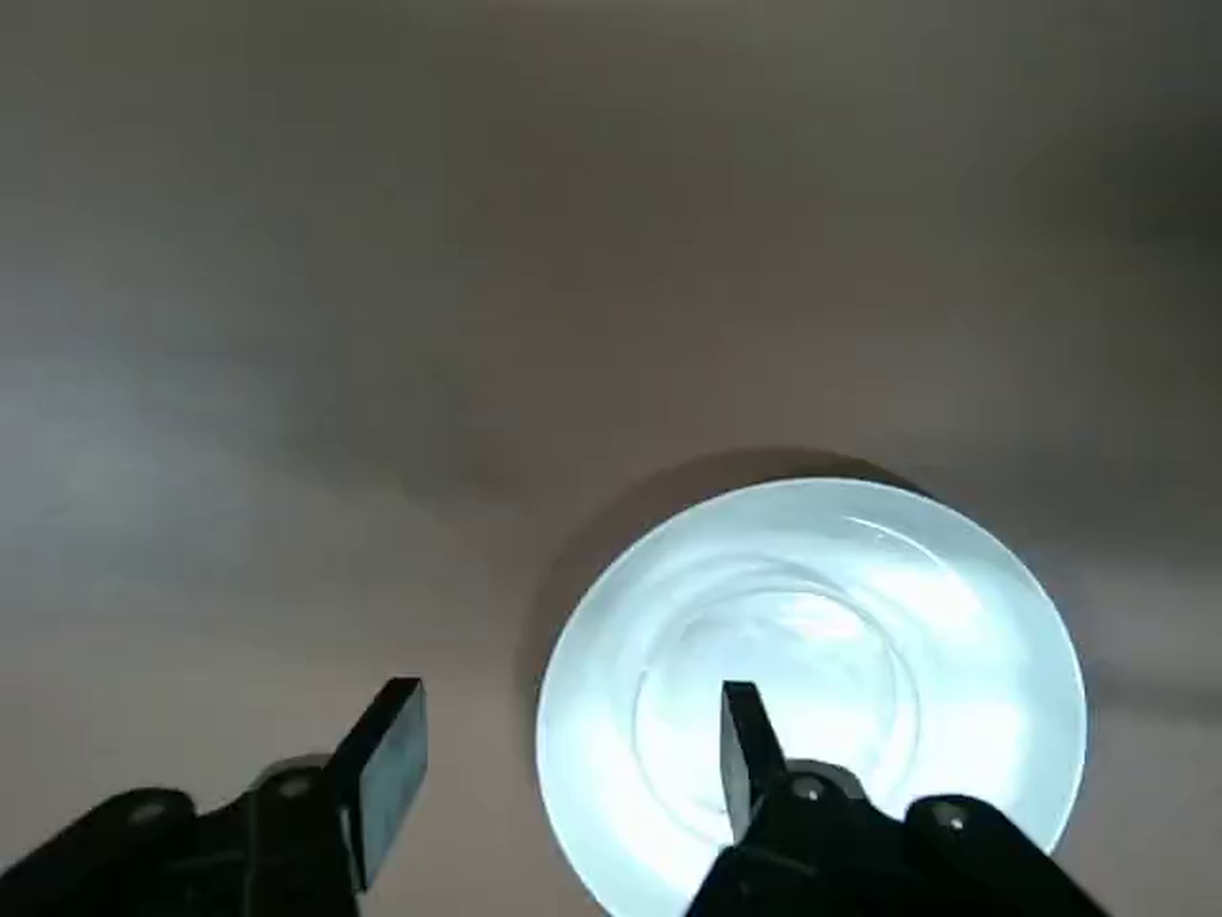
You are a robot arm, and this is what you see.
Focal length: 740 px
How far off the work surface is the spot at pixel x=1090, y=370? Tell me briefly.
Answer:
Its height is 0.0 inches.
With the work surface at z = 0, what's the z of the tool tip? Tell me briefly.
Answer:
I'd estimate 4.2 inches.
